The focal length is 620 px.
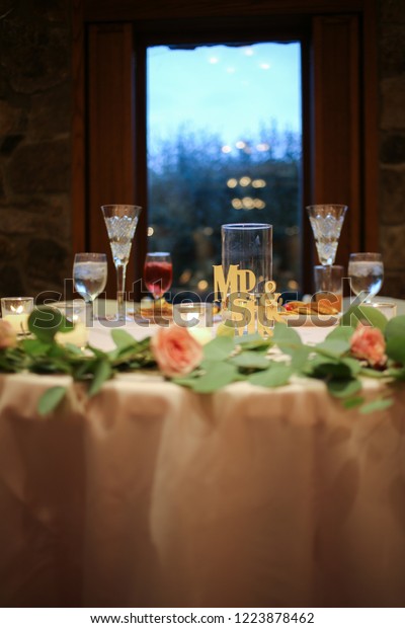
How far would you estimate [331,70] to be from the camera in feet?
10.1

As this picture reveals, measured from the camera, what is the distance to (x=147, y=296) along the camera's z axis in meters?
3.61

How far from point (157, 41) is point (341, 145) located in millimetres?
1135

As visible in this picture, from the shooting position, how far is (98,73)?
3.19 metres

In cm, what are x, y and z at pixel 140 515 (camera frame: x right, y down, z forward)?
(-7, 24, 74)

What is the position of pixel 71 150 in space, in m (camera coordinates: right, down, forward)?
(-0.68, -0.85, 3.20)

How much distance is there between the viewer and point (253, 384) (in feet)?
2.36

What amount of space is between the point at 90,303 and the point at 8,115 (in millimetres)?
1910

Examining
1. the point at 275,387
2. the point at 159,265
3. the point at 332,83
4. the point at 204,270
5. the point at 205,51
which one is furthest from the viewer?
the point at 204,270

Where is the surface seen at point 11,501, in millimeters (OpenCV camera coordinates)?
(-245, 241, 792)

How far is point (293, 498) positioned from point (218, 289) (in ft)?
1.61

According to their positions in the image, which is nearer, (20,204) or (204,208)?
(20,204)

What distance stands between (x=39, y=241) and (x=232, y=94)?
6.73 feet

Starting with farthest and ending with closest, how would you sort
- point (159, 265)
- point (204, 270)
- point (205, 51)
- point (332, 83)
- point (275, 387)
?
point (204, 270), point (205, 51), point (332, 83), point (159, 265), point (275, 387)

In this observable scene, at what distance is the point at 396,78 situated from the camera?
3020 mm

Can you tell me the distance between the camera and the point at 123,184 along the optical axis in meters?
3.21

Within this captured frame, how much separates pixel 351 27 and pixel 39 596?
3016 millimetres

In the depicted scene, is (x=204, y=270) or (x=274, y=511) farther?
(x=204, y=270)

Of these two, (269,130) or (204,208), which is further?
(204,208)

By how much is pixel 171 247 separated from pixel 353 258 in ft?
13.3

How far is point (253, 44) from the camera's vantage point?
3268mm

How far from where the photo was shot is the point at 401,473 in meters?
0.74

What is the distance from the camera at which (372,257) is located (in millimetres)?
1530
